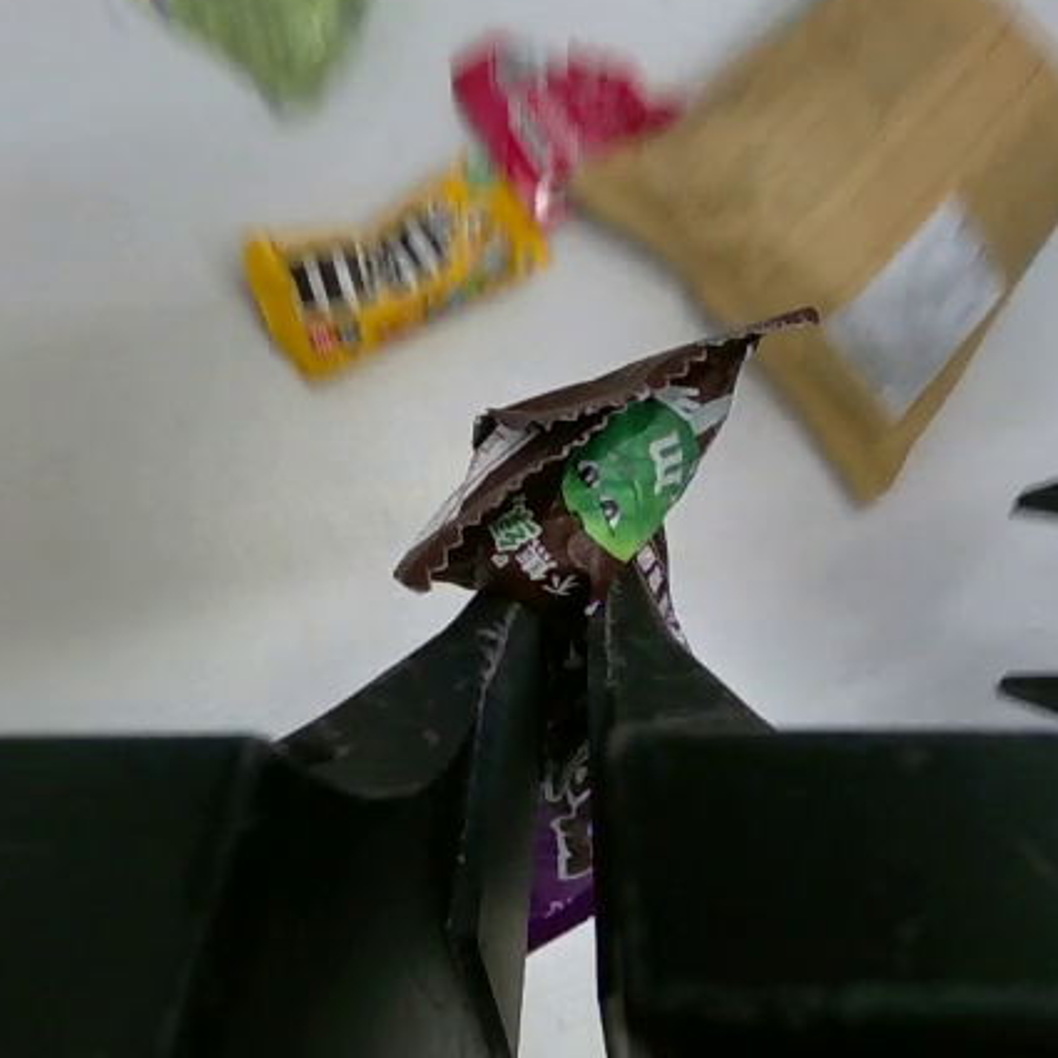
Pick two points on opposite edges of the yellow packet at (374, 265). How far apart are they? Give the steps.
True size ≈ 12.4 cm
Edge pixels: (261, 322), (517, 194)
Size in pixels = √((517 - 261)² + (322 - 194)²) = 286 px
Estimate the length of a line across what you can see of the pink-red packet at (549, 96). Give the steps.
True size ≈ 7.1 cm
Edge pixels: (499, 38), (599, 153)
Size in pixels = √((599 - 499)² + (153 - 38)²) = 152 px
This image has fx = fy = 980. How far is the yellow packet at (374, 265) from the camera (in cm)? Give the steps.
Distance = focal length × true size / size in pixels = 980 × 12.4 / 286 = 42.5 cm
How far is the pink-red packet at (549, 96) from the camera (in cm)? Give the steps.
Distance = focal length × true size / size in pixels = 980 × 7.1 / 152 = 45.8 cm
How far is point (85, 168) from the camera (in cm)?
39.0
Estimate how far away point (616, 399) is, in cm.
12.6
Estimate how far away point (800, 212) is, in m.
0.438
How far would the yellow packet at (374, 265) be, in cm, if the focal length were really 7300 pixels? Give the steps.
Distance = focal length × true size / size in pixels = 7300 × 12.4 / 286 = 316.5 cm
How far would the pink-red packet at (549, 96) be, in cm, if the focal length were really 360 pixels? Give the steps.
Distance = focal length × true size / size in pixels = 360 × 7.1 / 152 = 16.8 cm
